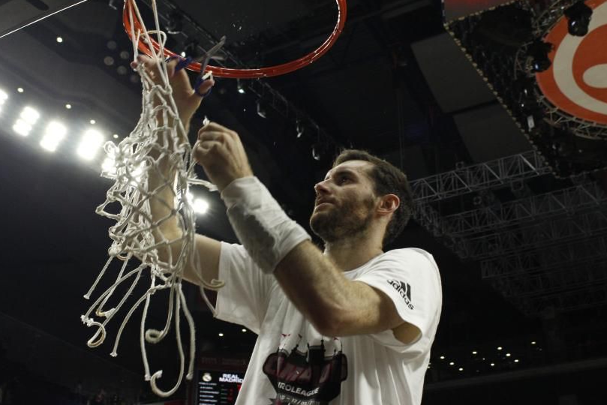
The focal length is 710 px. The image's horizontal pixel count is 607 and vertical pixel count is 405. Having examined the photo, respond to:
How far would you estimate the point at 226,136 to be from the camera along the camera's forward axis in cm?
160

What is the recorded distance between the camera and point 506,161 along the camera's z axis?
11.1 m

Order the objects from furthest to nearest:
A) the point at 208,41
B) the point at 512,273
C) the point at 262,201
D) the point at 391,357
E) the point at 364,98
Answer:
the point at 512,273 > the point at 364,98 > the point at 208,41 > the point at 391,357 > the point at 262,201

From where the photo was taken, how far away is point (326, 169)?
41.6 feet

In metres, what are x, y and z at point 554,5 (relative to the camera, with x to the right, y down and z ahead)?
(2.03, -1.59, 5.73)

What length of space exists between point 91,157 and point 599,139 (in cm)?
688

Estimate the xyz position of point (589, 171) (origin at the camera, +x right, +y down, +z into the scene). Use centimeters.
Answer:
(310, -34, 770)

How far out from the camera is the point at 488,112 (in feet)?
33.2

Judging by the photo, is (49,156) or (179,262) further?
(49,156)

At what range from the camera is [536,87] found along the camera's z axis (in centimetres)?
665

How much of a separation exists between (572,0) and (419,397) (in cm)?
466

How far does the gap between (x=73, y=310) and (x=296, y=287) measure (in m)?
13.8

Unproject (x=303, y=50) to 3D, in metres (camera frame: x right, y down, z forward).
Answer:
(0.00, -2.09, 9.80)

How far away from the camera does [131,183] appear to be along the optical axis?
195cm

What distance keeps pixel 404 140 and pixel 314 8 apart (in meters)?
3.97

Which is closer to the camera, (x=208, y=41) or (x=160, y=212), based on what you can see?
(x=160, y=212)

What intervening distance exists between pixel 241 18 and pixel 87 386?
8968 millimetres

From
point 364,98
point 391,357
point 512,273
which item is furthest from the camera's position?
point 512,273

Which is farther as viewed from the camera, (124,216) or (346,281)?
(124,216)

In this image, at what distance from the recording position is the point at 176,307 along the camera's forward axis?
5.89 feet

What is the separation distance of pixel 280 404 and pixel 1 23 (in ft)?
4.89

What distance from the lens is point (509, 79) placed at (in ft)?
21.4

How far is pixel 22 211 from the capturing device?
38.4ft
